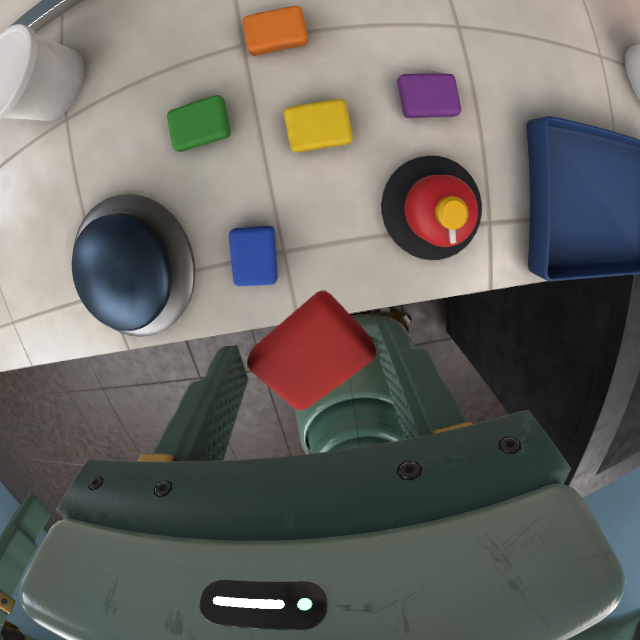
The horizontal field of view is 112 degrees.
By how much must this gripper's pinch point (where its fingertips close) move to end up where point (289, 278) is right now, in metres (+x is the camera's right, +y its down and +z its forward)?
(-0.023, -0.053, 0.149)

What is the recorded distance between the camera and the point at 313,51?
0.713ft

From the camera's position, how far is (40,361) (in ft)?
1.111

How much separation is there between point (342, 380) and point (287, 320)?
0.038m

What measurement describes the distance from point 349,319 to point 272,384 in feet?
0.157

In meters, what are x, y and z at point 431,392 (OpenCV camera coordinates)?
(0.033, 0.022, 0.092)

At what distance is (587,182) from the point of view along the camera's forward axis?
251 mm

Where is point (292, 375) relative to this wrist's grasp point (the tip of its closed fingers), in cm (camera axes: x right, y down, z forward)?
(-0.8, 1.1, -0.1)

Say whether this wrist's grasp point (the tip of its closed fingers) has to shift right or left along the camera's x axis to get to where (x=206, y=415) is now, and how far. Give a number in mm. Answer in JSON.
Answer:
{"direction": "left", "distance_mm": 33}

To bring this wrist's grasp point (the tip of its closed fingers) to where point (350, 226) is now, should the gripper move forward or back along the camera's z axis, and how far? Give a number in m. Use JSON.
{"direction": "forward", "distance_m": 0.130}

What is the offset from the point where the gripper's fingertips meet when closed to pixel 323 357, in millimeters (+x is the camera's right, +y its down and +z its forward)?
(7, 2, -5)

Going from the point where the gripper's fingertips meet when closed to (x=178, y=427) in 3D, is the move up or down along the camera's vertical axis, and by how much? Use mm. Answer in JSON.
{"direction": "down", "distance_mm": 20}

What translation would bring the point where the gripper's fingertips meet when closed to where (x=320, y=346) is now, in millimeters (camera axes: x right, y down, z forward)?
(5, -3, -7)

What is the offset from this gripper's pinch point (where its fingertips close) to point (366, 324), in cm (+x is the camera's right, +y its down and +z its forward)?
(15.0, -0.1, 86.7)

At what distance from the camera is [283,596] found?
3.5 cm

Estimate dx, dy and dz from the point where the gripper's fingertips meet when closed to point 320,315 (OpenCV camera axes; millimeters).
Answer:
(5, -17, -13)

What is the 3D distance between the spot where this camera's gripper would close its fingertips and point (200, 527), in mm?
107

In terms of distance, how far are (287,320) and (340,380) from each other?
3.7 cm

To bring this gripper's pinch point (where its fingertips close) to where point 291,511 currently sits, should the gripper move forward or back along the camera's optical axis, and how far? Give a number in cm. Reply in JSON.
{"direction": "back", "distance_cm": 10.1}

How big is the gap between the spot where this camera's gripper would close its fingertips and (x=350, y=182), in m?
0.179
